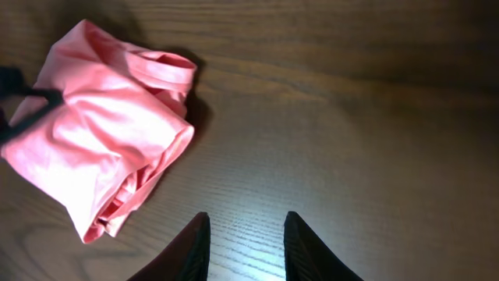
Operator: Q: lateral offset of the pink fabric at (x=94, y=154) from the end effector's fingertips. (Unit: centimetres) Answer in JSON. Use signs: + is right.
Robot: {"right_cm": -15.1}
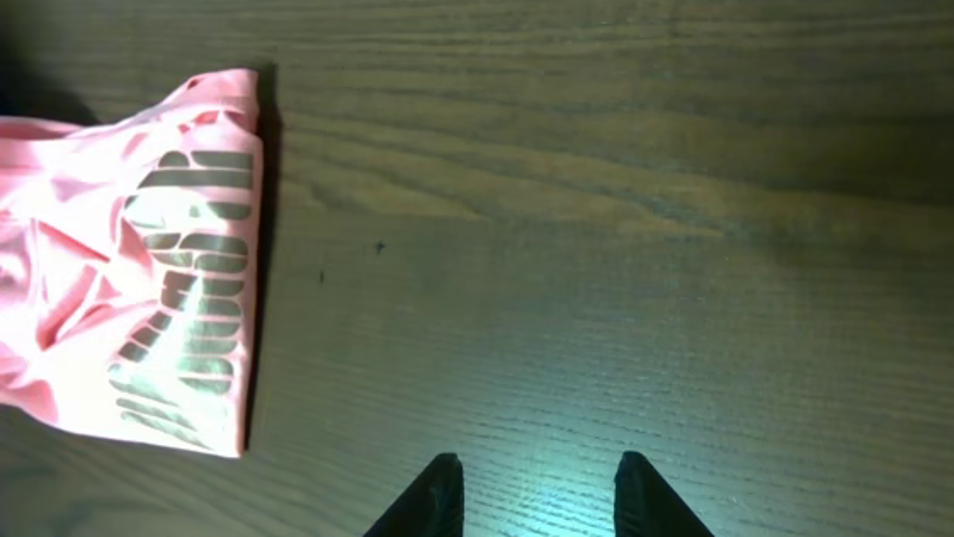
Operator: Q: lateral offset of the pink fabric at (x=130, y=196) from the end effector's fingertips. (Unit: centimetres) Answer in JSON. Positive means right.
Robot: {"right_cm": -23.1}
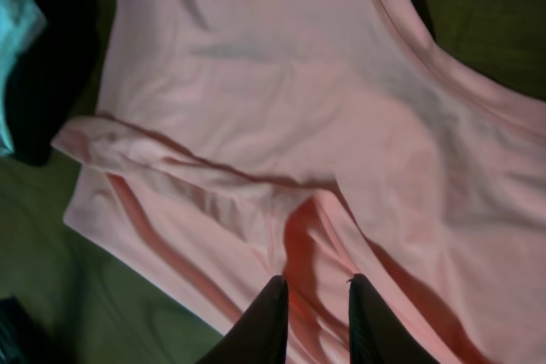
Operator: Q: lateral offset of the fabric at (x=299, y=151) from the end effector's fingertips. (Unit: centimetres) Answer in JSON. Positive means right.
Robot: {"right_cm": -1.6}
